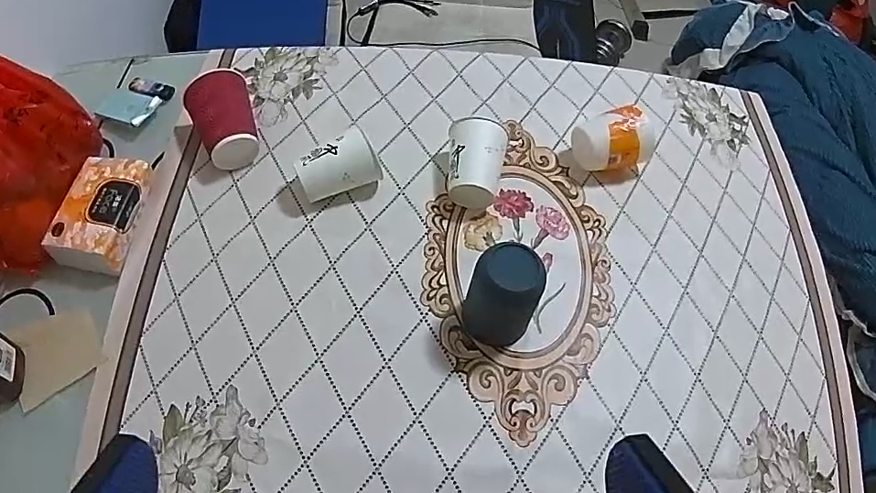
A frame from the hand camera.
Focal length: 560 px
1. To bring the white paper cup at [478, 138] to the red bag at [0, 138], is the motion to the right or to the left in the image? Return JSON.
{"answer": "left"}
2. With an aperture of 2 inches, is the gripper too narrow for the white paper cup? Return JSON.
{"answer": true}
